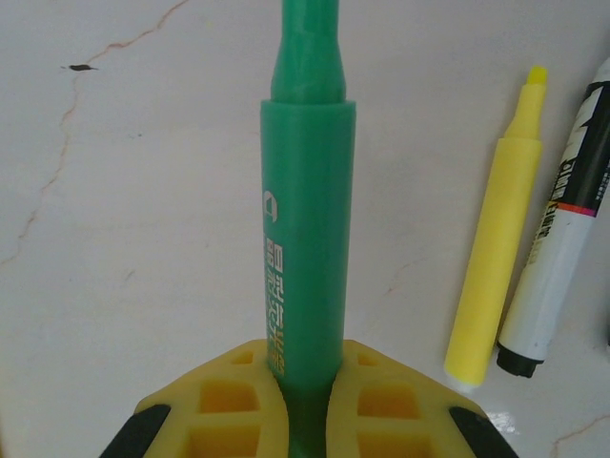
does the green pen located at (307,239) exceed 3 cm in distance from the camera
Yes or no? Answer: yes
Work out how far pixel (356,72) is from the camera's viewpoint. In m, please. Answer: Close to 0.150 m.
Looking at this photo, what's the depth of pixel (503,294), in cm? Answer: Somewhere near 13.8 cm.
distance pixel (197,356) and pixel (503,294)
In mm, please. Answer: I'd say 137 mm.
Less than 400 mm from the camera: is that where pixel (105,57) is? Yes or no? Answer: yes
